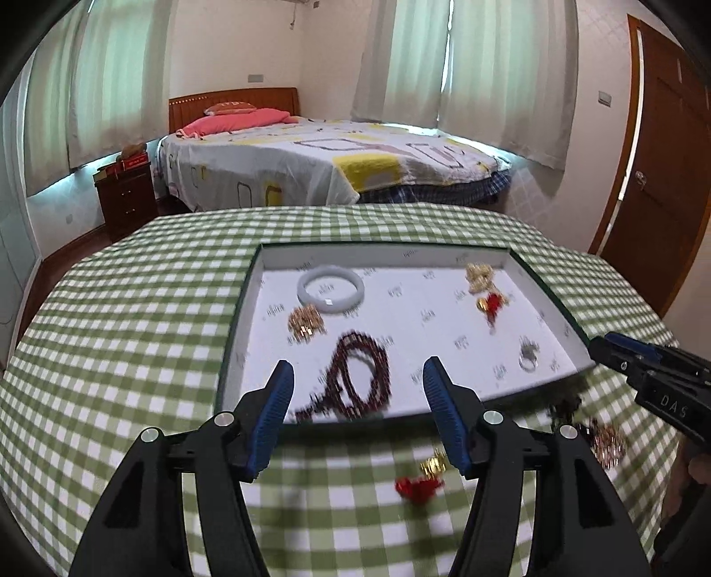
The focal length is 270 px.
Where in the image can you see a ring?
[528,361]

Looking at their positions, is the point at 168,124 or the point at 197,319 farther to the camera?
the point at 168,124

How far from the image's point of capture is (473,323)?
0.872 feet

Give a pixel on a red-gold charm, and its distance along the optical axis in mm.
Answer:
[420,482], 138 mm

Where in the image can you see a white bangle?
(331,290)

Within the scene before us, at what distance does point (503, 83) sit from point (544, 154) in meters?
0.509

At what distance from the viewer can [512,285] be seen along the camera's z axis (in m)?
0.328

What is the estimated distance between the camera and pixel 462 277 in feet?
1.083

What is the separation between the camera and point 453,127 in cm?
149.2

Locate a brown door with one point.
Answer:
[658,178]

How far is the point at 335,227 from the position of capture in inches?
16.36

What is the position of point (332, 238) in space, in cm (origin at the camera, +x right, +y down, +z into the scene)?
(-3.8, -8.6, 38.9)

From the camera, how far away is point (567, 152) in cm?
112.4

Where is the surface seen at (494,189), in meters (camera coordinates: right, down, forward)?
(0.774, -0.614, 1.334)

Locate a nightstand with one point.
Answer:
(125,195)

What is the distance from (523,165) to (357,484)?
6.186ft

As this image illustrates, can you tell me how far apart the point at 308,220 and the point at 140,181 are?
1875 mm

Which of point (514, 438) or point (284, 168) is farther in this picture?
point (284, 168)

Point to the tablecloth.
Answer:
(111, 355)

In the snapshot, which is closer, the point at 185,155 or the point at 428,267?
the point at 428,267

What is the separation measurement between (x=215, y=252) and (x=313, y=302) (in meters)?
0.190

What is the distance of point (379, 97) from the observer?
1.691 meters

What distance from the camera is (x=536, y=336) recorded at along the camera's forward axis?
0.255m
